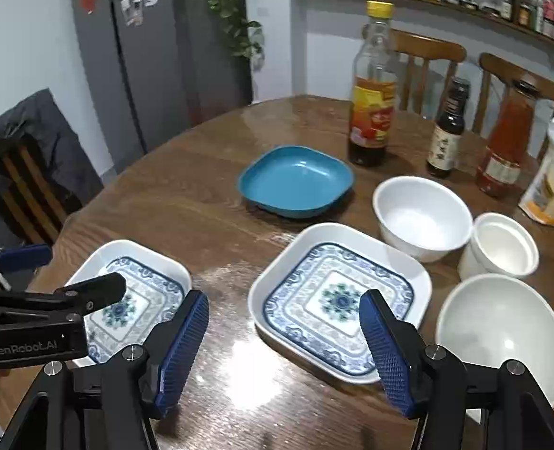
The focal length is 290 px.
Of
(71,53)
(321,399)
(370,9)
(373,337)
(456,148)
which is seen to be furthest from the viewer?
(71,53)

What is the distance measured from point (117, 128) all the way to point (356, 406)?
177.9 cm

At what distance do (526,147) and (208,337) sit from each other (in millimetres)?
481

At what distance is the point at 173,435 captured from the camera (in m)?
0.183

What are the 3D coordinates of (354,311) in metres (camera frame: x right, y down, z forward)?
(0.073, 0.081, 0.262)

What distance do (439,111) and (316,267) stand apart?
3.602 ft

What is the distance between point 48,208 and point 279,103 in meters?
0.804

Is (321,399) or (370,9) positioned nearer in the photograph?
(321,399)

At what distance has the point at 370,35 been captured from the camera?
30.9 centimetres

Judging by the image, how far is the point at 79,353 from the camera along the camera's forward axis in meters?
0.097

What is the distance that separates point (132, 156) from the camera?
1586mm

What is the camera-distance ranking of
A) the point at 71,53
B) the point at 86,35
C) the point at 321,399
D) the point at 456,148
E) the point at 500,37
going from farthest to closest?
the point at 71,53, the point at 86,35, the point at 500,37, the point at 456,148, the point at 321,399

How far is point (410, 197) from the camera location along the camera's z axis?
33.5 centimetres

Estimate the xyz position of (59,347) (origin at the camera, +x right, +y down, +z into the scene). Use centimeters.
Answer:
(-9.3, 5.2, 9.2)

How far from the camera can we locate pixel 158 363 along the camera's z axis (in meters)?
0.070

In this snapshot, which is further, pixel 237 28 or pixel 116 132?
pixel 116 132

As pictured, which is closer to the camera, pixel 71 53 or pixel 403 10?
pixel 403 10

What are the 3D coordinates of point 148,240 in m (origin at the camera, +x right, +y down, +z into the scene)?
(-0.160, 0.019, 0.341)

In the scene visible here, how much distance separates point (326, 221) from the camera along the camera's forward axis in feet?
1.155

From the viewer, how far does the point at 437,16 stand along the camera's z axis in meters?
0.901

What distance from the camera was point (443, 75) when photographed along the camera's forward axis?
3.393ft

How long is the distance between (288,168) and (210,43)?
1038mm

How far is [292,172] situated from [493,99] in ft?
3.668
